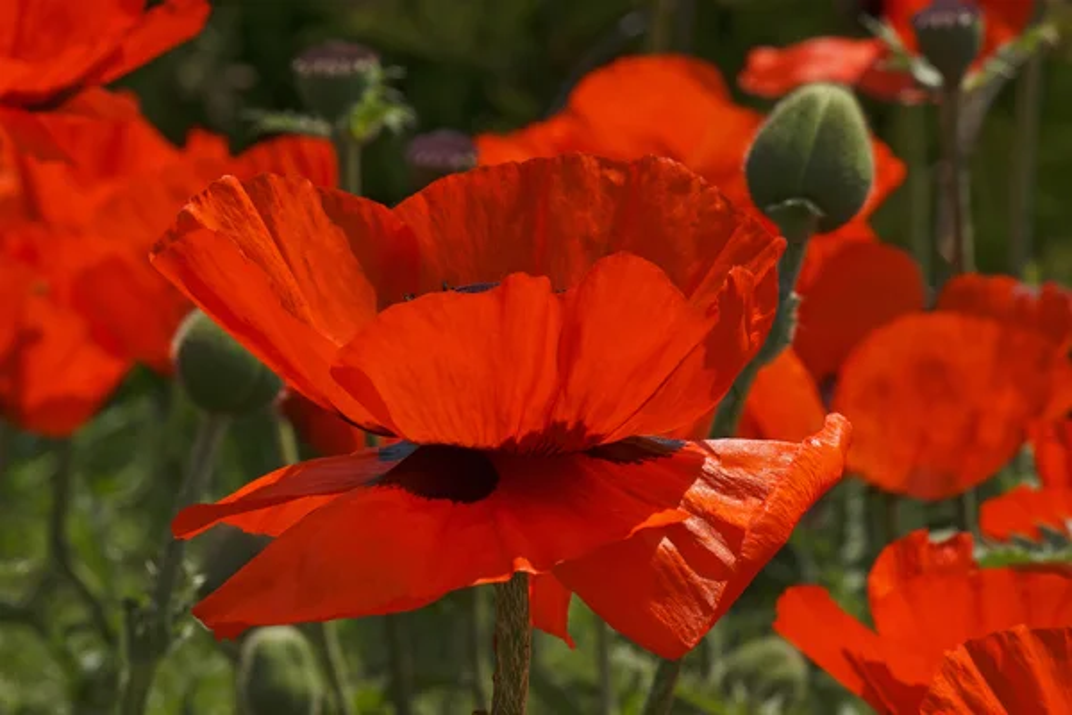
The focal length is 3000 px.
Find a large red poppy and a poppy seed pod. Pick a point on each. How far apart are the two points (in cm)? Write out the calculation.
Large red poppy: at (502, 392), depth ~ 50.5 cm
Poppy seed pod: at (813, 156), depth ~ 62.7 cm
Offset across the image ~ 8.0 cm
Depth offset = 62.7 - 50.5 = 12.2 cm
Total distance = sqrt(offset across the image**2 + depth offset**2) = sqrt(8.0**2 + 12.2**2) = 14.6 cm
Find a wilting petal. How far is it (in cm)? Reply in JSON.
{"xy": [451, 529], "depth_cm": 50.1}
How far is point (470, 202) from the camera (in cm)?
54.9
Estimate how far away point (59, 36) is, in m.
0.669
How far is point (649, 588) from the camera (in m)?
0.499
